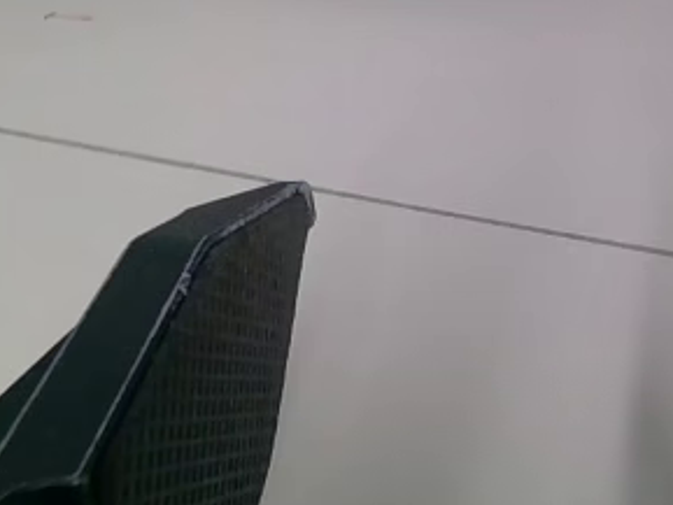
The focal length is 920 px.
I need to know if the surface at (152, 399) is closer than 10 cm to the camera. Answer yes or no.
yes
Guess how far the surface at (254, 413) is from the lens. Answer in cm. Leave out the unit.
8.6
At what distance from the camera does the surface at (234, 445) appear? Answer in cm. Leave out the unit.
8.1
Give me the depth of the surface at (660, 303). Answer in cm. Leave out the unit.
20.2
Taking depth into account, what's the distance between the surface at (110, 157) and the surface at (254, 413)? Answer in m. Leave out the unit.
0.174
